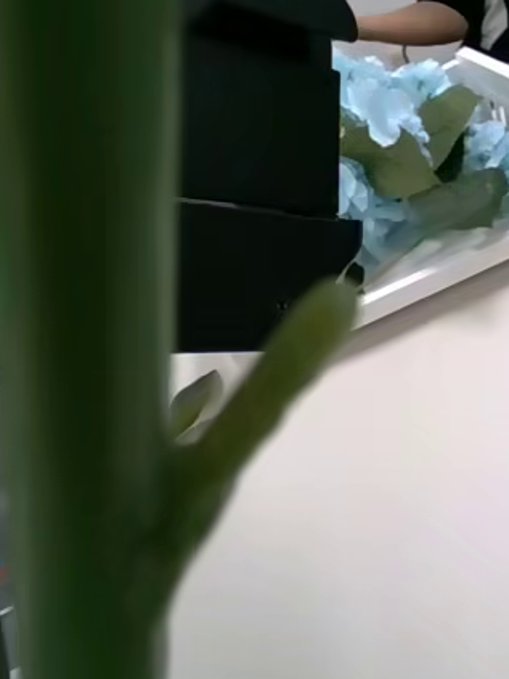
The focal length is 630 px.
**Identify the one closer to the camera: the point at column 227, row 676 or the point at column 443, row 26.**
the point at column 227, row 676

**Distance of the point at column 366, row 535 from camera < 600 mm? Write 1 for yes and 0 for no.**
1

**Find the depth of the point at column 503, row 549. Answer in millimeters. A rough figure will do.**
386 mm

